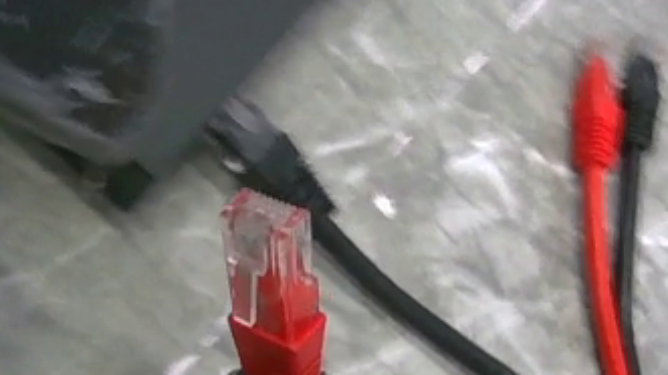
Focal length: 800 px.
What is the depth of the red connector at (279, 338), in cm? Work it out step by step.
Actual size ~ 1.4 cm
Edges: (234, 342), (324, 335)
Size in pixels = sqrt((324 - 234)**2 + (342 - 335)**2) = 90 px
Distance from the camera = focal length * actual size / size in pixels = 800 * 1.4 / 90 = 12.4 cm
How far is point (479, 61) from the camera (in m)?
0.228
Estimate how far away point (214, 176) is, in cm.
18.4
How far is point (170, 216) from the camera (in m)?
0.178
